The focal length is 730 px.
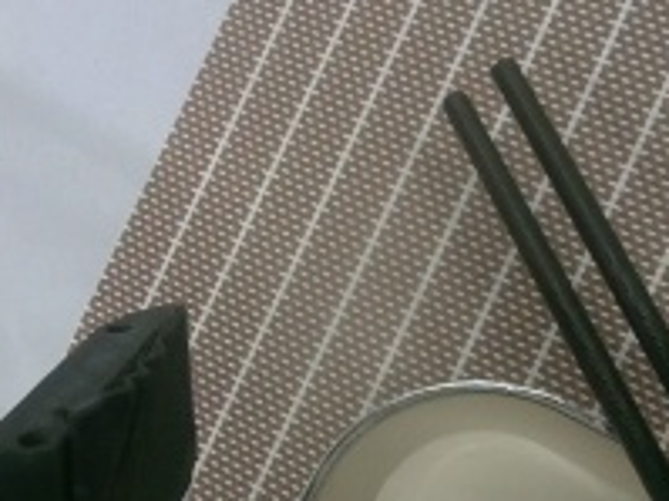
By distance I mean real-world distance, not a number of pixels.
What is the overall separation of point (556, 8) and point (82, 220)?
0.107 m

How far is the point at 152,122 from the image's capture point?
16.1 cm

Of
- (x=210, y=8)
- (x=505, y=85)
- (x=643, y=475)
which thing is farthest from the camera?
(x=210, y=8)

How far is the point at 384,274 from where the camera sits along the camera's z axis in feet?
0.466

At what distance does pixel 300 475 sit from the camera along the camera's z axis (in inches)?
5.53

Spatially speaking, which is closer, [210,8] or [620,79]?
[620,79]

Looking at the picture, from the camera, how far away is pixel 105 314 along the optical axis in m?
0.157

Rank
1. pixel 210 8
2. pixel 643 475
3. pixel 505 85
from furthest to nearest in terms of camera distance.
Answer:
pixel 210 8 > pixel 505 85 > pixel 643 475

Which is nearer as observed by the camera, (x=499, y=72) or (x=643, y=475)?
(x=643, y=475)

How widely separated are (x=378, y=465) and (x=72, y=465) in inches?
2.90

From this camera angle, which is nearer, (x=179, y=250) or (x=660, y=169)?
(x=660, y=169)

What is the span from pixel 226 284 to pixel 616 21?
0.091m

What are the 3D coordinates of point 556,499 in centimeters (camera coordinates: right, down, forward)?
(3.9, 4.4, 12.5)

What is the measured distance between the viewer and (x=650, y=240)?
5.13 inches

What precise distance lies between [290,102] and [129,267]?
0.048 meters

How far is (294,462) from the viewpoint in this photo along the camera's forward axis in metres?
0.141

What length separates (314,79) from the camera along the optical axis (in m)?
0.153

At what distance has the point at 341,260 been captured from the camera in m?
0.145

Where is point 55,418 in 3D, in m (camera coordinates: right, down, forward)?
(-0.026, 0.016, 0.069)

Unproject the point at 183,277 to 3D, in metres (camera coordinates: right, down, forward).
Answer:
(-0.031, 0.006, 0.153)

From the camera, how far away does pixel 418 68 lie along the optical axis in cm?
14.7

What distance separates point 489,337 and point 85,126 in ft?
0.325

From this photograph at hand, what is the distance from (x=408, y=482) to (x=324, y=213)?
55 mm
